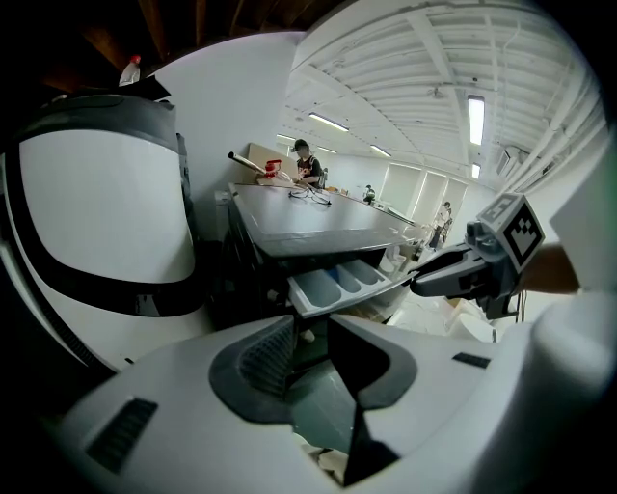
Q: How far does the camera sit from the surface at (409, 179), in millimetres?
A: 4924mm.
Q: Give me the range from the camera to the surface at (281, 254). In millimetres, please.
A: 148mm.
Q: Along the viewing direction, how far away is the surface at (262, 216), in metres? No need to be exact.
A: 0.24m.
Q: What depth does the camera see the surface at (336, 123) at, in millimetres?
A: 3065mm.
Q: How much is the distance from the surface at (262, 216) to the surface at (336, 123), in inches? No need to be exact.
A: 168in.
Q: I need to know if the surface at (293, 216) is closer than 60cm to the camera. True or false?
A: True.
